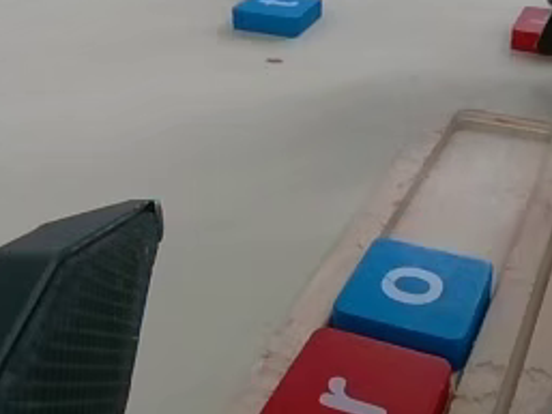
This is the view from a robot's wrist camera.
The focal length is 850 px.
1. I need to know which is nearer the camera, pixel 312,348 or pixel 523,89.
pixel 312,348
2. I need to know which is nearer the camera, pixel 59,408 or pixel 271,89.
pixel 59,408
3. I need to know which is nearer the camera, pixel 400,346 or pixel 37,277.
pixel 37,277
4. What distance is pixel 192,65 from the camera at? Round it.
around 34 cm
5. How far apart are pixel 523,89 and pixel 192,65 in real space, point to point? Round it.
around 13 cm
